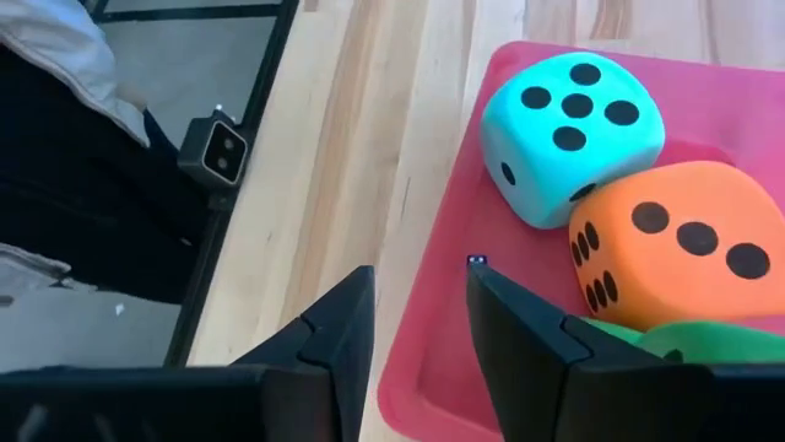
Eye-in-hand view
<question>Would a sideways shift to the camera's right take the gripper away from or toward the teal die @ x=570, y=117?
(A) toward
(B) away from</question>
<answer>A</answer>
<question>Suppose a robot must pull the orange die @ x=673, y=240, not push it, so it ends up further off-centre in the image. Which side of the orange die @ x=673, y=240 should the gripper hold, right or left?
(A) right
(B) left</question>
<answer>A</answer>
<question>If the gripper and the teal die @ x=570, y=117 were listed in the camera's left-to-right order, would the teal die @ x=570, y=117 come last?
(A) yes
(B) no</question>
<answer>A</answer>
<question>The orange die @ x=673, y=240 lands on which side, left or right, if the image is flipped top-to-bottom?
(A) left
(B) right</question>
<answer>B</answer>
